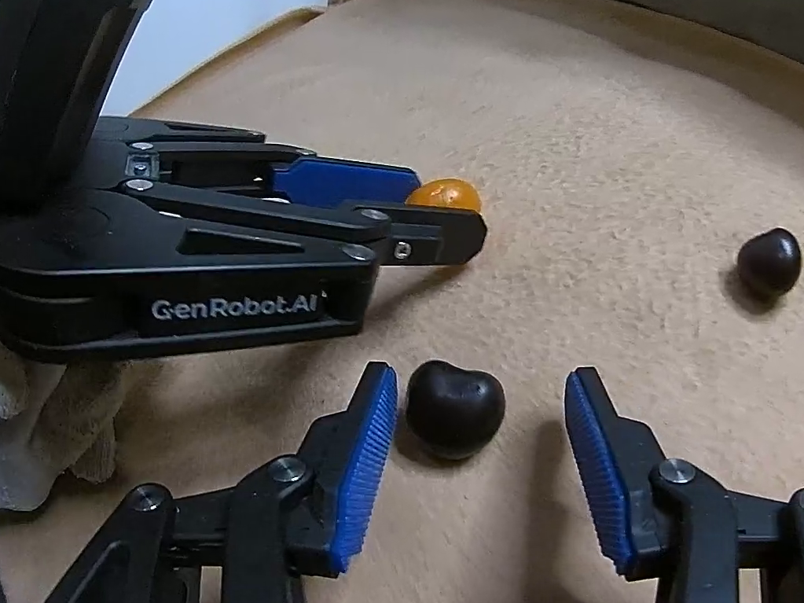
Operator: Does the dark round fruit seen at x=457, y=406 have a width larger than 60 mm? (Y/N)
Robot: N
